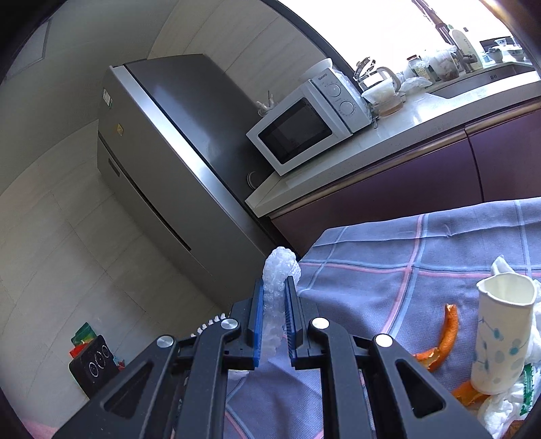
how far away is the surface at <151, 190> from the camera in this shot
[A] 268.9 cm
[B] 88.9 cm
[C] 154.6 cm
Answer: B
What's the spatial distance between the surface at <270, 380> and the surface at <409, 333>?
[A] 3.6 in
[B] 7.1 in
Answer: B
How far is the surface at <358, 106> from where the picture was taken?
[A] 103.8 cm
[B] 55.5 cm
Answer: B
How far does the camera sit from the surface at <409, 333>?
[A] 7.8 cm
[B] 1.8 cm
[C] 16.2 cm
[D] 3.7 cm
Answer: C
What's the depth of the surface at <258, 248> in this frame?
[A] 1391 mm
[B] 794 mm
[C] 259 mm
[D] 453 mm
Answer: B
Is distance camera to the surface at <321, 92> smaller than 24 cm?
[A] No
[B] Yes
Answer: A
